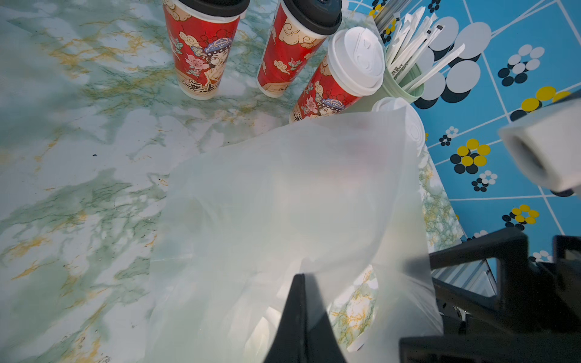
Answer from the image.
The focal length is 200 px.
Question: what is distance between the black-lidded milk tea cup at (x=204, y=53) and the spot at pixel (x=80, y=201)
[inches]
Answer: About 8.4 inches

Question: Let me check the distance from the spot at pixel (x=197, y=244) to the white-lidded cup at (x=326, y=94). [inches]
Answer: About 10.5 inches

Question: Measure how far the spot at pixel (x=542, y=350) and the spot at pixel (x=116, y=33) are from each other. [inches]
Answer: About 19.2 inches

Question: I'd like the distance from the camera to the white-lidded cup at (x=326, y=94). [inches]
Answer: About 11.7 inches

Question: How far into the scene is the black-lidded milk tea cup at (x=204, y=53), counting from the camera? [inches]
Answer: About 9.4 inches

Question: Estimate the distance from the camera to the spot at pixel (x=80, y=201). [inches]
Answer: About 9.1 inches

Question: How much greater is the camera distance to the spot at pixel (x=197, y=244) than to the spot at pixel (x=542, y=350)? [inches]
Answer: About 7.7 inches

